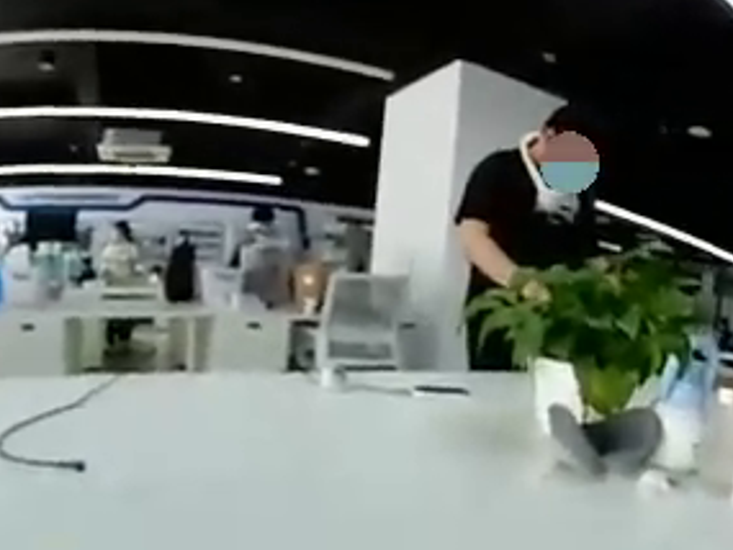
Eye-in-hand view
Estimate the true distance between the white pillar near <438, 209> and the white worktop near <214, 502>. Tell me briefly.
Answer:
approx 2.81 m
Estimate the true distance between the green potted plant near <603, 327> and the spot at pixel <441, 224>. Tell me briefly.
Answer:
approx 2.44 m
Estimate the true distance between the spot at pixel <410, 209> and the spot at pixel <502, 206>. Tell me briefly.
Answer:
approx 1.79 m
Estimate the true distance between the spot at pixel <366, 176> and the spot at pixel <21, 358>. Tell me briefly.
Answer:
approx 3.76 m
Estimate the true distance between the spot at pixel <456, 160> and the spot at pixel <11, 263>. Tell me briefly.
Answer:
approx 2.68 m
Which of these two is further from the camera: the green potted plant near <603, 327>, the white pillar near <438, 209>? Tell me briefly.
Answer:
The white pillar is the more distant one.
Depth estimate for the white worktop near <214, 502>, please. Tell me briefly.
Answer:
The white worktop near <214, 502> sits about 0.49 m away.
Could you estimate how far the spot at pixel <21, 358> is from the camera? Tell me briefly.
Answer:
The camera is 2.13 m from the spot at pixel <21, 358>.
